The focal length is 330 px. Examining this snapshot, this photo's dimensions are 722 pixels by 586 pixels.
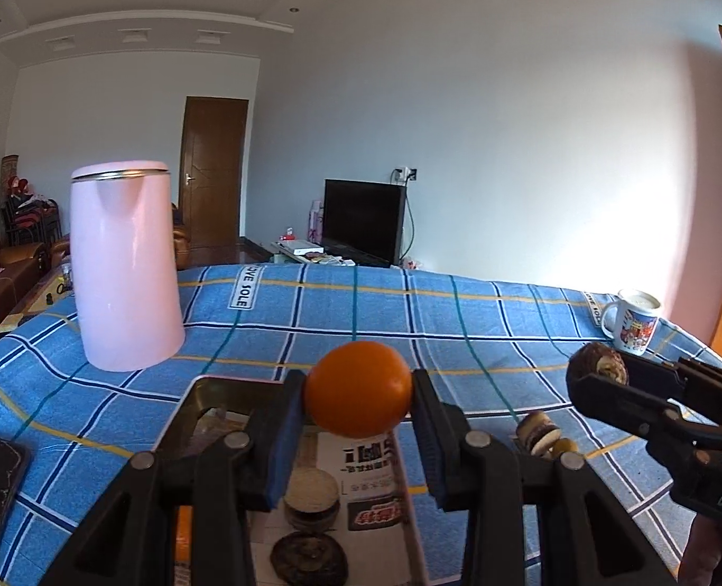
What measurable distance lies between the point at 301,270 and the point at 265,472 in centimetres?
41.8

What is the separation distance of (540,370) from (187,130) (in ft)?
14.565

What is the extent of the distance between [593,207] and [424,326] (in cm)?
108.5

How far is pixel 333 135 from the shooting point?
7.672ft

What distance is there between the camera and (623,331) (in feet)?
1.383

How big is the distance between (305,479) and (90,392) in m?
0.238

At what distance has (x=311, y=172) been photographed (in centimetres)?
267.3

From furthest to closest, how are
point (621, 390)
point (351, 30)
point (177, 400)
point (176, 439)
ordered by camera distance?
point (351, 30) > point (177, 400) > point (176, 439) > point (621, 390)

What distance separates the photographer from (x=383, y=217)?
1.751 metres

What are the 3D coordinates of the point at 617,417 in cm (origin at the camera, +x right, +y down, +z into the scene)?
(10.9, 5.3, 9.8)

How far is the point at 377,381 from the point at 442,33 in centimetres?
203.1

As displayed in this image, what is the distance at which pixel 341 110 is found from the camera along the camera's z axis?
87.60 inches

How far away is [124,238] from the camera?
0.805 feet

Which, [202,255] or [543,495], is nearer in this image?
[543,495]

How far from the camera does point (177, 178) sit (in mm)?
3482

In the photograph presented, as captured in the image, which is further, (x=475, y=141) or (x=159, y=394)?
(x=475, y=141)

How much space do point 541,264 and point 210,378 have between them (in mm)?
1372

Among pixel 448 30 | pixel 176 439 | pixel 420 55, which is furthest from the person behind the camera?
pixel 420 55

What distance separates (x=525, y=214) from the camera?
126.8cm

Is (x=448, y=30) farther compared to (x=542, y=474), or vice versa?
(x=448, y=30)

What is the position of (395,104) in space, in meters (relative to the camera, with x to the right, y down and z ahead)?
(0.220, -1.183, 1.778)

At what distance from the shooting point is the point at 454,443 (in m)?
0.077

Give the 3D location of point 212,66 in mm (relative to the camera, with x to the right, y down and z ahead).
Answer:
(-1945, -3011, 3162)
